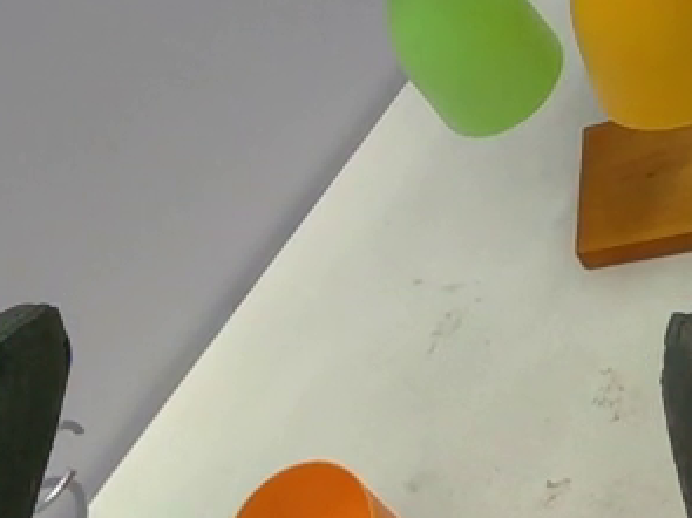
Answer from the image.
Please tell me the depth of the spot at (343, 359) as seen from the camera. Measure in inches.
Somewhere near 30.1 inches.
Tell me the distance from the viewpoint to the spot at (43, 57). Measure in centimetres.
Close to 70.8 centimetres.
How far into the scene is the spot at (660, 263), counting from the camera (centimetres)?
The spot at (660, 263) sits about 66.5 centimetres away.
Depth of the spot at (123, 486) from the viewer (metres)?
It's roughly 0.807 metres from the lens.
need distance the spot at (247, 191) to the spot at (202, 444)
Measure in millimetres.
Roughly 212 millimetres.
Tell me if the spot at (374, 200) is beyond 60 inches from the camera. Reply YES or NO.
NO
